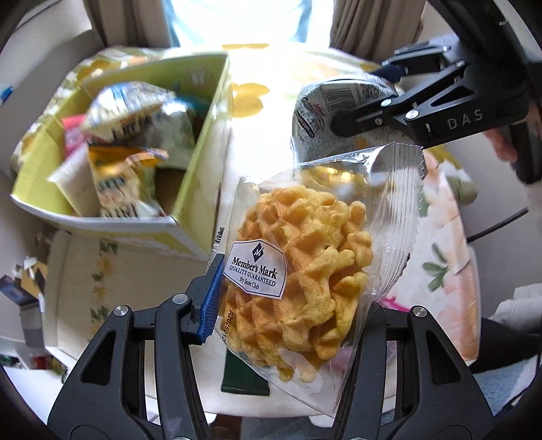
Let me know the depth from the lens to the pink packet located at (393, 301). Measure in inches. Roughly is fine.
9 in
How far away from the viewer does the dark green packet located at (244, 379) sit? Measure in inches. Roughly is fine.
7 in
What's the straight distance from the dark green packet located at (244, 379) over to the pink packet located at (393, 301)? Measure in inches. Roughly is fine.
8 in
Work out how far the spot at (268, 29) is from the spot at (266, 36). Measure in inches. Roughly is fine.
2 in
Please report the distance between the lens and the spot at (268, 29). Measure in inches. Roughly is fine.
41 in
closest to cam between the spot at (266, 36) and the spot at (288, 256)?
the spot at (288, 256)
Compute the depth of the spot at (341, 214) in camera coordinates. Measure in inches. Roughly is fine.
3 in
